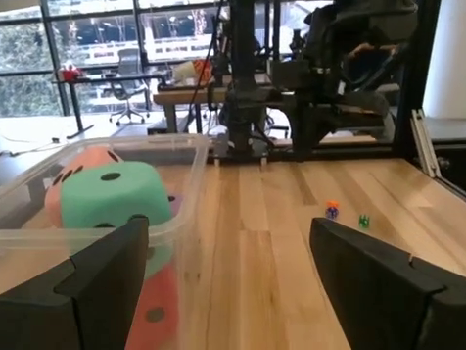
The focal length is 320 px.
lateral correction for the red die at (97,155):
12.0 cm left
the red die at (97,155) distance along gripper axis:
21.3 cm
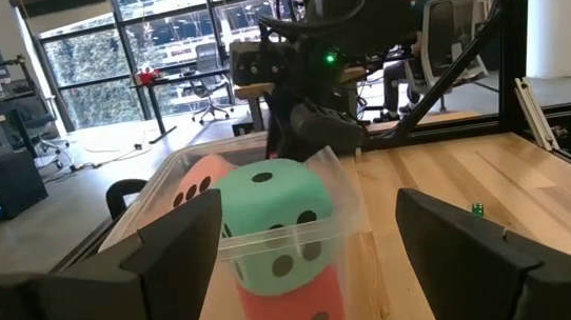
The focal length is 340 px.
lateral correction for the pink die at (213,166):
7.7 cm left
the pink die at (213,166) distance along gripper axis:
20.3 cm
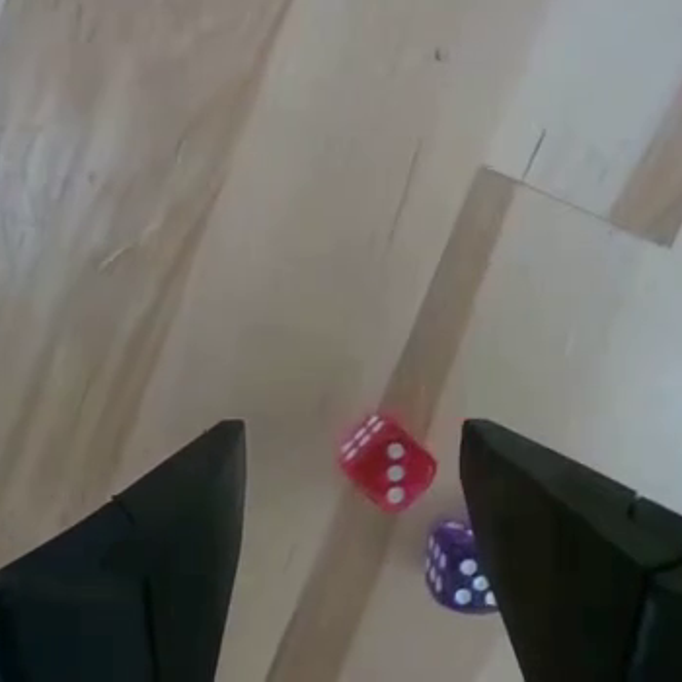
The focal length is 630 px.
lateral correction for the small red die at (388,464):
0.6 cm right
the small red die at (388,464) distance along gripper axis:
1.2 cm
